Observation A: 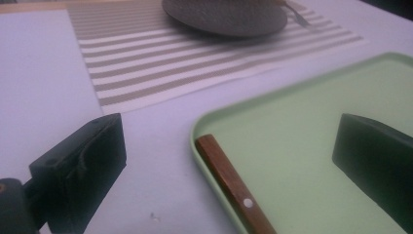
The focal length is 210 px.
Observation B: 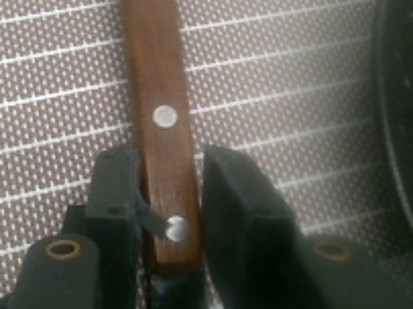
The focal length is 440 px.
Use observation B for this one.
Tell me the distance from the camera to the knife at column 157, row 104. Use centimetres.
About 9.9 centimeters from the camera.

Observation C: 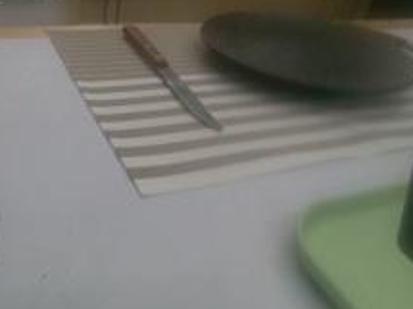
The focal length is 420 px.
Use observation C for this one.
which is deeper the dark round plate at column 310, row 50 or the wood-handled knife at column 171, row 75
It would be the dark round plate.

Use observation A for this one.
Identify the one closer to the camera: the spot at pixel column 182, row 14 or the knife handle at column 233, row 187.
Closer: the knife handle at column 233, row 187

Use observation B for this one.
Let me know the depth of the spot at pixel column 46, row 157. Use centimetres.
Depth: 10.7 centimeters.

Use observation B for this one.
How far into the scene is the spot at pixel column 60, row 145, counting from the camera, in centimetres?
11.0 centimeters from the camera.

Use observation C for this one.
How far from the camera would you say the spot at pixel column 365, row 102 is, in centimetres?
About 39.2 centimeters.

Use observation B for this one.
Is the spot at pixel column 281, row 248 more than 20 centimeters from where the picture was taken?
No.

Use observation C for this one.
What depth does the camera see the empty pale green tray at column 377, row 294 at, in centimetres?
Maybe 20.0 centimeters.

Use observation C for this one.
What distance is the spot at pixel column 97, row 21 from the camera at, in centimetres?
It's roughly 155.9 centimeters from the lens.

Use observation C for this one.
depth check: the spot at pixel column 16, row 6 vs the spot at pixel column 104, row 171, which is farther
Looks like the spot at pixel column 16, row 6.

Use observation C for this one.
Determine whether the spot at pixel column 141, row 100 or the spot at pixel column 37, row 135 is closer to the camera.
The spot at pixel column 37, row 135 sits closer.

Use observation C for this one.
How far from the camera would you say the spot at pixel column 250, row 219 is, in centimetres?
The camera is 23.1 centimeters from the spot at pixel column 250, row 219.

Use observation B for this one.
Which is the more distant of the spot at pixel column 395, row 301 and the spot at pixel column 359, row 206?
The spot at pixel column 359, row 206, it's more distant.

